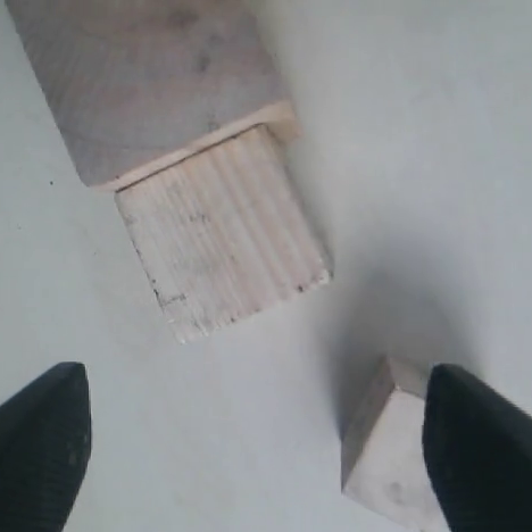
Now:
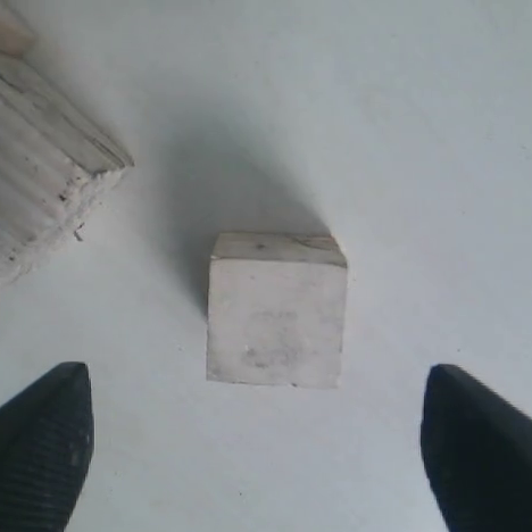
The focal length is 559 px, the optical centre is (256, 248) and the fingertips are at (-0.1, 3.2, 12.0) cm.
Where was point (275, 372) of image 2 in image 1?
[410, 514]
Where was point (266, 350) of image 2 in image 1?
[409, 490]
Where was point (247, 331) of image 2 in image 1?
[400, 466]
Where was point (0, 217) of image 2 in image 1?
[240, 283]
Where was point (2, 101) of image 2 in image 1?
[290, 194]
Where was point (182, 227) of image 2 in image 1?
[350, 337]
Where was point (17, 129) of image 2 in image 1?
[291, 219]
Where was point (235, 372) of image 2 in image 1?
[374, 499]
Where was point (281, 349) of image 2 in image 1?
[423, 495]
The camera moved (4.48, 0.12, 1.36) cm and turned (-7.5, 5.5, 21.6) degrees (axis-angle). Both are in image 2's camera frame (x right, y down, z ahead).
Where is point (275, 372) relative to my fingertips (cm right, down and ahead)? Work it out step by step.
Match in image 1: (410, 514)
Lens distortion: small
Corrected for the turn = (410, 514) rotated by (7.5, -5.5, -21.6) degrees = (417, 366)
Parallax in x = 417 − 275 = 142 px
Pixels from centre = 417 − 256 = 161 px
Depth = (focal length × move right − pixels from centre × move ahead) ÷ parallax = (559 × 4.48 − 161 × 1.36) ÷ 142 = (2504.32 − 218.96) ÷ 142 = 2285.36 ÷ 142 = 16.1 cm
Right of the camera = (x − centre x) × depth ÷ focal length = (275 − 256) × 16.1 ÷ 559 = 0.5 cm
Down from the camera = (y − centre y) × depth ÷ focal length = (372 − 248) × 16.1 ÷ 559 = 3.6 cm
From the fingertips = (right, down, depth) − fingertips = (0.5, 3.6, 16.1) − (-0.1, 3.2, 12.0) = (0.6, 0.4, 4.1) cm
Would the fingertips close on that exact spot? no
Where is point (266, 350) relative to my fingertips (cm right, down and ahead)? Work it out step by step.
Match in image 1: (409, 490)
Lens distortion: small
Corrected for the turn = (409, 490) rotated by (7.5, -5.5, -21.6) degrees = (409, 346)
Parallax in x = 409 − 266 = 143 px
Pixels from centre = 409 − 256 = 153 px
Depth = (focal length × move right − pixels from centre × move ahead) ÷ parallax = (559 × 4.48 − 153 × 1.36) ÷ 143 = (2504.32 − 208.08) ÷ 143 = 2296.24 ÷ 143 = 16.1 cm
Right of the camera = (x − centre x) × depth ÷ focal length = (266 − 256) × 16.1 ÷ 559 = 0.3 cm
Down from the camera = (y − centre y) × depth ÷ focal length = (350 − 248) × 16.1 ÷ 559 = 2.9 cm
From the fingertips = (right, down, depth) − fingertips = (0.3, 2.9, 16.1) − (-0.1, 3.2, 12.0) = (0.4, -0.3, 4.1) cm
Would the fingertips close on that exact spot? no
